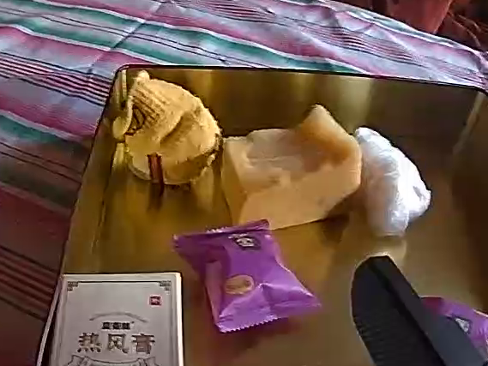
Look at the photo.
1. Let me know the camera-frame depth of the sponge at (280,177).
From the lens, the sponge at (280,177) is about 28.9 centimeters away.
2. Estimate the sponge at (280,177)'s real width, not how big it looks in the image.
From the image, the width of the sponge at (280,177) is estimated at 8.3 centimeters.
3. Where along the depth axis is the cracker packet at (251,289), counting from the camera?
In this image, the depth of the cracker packet at (251,289) is roughly 24.2 centimeters.
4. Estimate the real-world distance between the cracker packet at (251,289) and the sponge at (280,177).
The distance from the cracker packet at (251,289) to the sponge at (280,177) is 7.1 centimeters.
